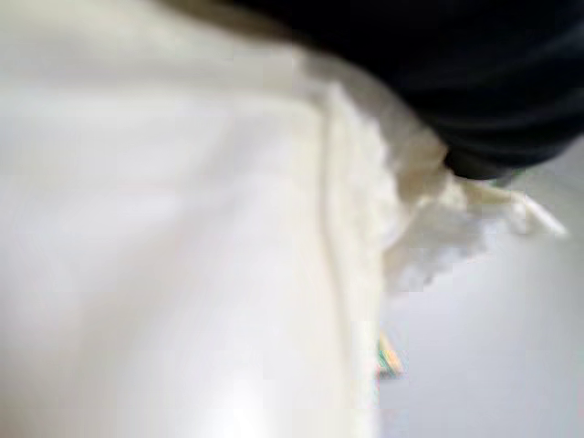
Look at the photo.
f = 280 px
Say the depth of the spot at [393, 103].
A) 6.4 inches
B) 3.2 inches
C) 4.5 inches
A)
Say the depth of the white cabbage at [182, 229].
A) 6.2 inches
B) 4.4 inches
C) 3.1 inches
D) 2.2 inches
B)
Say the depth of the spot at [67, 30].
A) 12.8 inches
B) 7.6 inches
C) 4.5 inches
C)
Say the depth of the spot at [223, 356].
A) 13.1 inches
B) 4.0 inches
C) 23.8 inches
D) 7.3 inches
B)
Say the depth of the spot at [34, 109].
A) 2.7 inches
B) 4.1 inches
B)
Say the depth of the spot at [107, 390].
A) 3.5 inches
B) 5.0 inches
A)
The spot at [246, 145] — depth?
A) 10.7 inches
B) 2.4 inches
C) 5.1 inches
C)
